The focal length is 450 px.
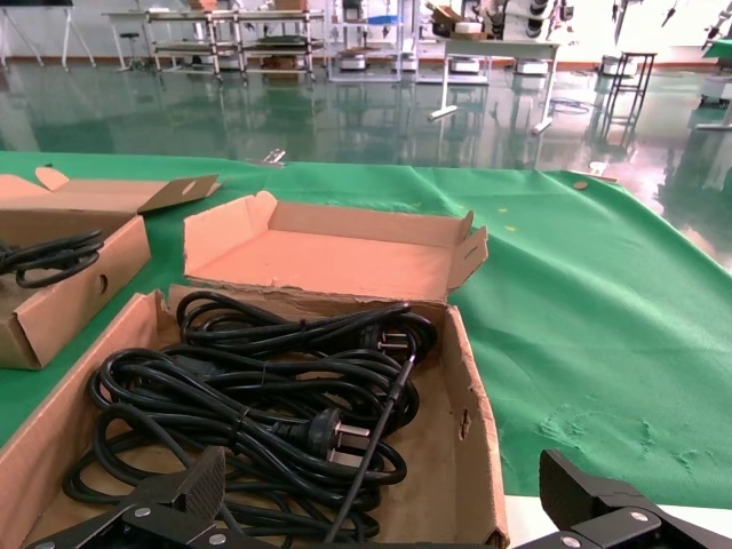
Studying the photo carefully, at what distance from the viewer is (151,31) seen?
4563 millimetres

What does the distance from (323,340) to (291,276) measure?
10.9 cm

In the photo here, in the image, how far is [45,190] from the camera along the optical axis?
0.62 metres

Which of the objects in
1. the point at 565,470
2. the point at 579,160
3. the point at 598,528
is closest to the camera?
the point at 598,528

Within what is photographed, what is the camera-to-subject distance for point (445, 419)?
0.30 m

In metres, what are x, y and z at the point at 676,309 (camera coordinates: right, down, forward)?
(0.286, 0.031, 0.412)

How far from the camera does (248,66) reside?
447.9 centimetres

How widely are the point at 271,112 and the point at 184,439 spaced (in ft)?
11.48

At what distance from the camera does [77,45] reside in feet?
15.51

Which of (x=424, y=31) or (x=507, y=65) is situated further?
(x=507, y=65)

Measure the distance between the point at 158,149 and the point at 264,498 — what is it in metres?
3.00

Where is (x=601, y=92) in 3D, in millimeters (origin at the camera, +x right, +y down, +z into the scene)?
(2061, -1630, 3925)

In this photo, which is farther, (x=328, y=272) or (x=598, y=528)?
(x=328, y=272)

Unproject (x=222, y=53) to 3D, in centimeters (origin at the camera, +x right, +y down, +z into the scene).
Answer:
(-145.0, -222.4, 442.9)

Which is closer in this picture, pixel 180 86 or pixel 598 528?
pixel 598 528

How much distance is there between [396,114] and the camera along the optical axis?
332.6 cm

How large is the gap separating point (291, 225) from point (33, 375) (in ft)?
0.95

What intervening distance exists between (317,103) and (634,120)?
95.05 inches

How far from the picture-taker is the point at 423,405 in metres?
0.31

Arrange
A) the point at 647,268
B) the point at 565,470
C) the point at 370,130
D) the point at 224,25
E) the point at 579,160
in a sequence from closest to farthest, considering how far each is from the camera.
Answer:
the point at 565,470 → the point at 647,268 → the point at 579,160 → the point at 370,130 → the point at 224,25

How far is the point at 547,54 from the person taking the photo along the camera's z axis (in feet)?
9.00

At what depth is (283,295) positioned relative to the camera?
36.3 centimetres

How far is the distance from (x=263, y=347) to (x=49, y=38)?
6.06 m
